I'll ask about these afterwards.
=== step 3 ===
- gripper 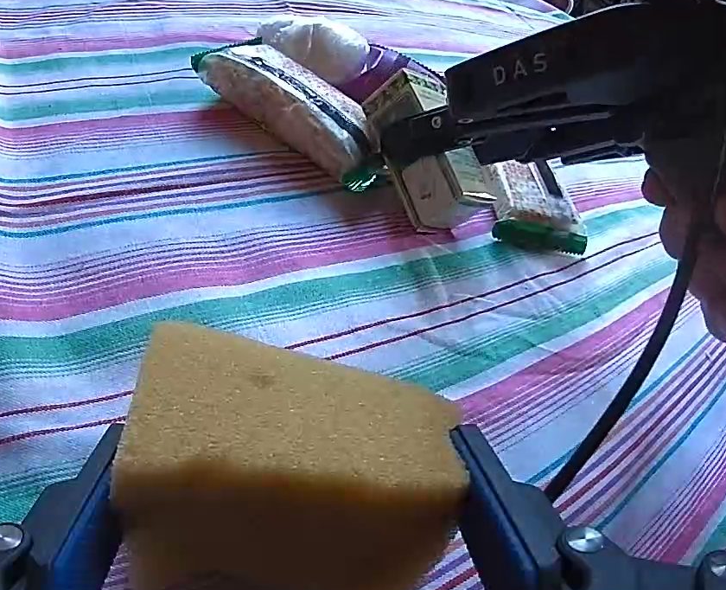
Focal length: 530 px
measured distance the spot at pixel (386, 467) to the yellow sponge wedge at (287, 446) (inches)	0.8
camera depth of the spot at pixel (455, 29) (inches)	17.2
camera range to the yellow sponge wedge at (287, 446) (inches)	3.8
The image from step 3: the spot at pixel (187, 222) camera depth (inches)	7.7
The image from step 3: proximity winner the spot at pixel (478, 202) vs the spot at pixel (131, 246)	spot at pixel (131, 246)
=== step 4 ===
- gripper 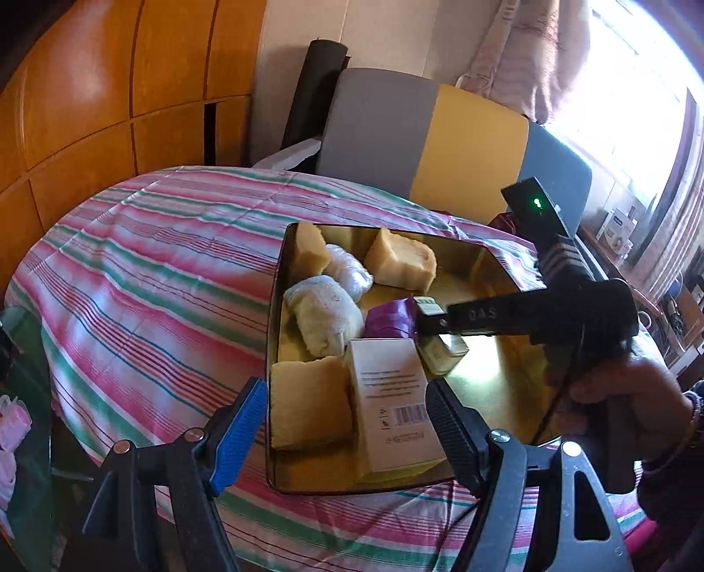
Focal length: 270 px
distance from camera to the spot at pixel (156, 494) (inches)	5.0
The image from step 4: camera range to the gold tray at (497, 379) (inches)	9.9
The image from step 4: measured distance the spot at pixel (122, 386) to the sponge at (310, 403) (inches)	7.1
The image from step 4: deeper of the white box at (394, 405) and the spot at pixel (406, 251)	spot at pixel (406, 251)
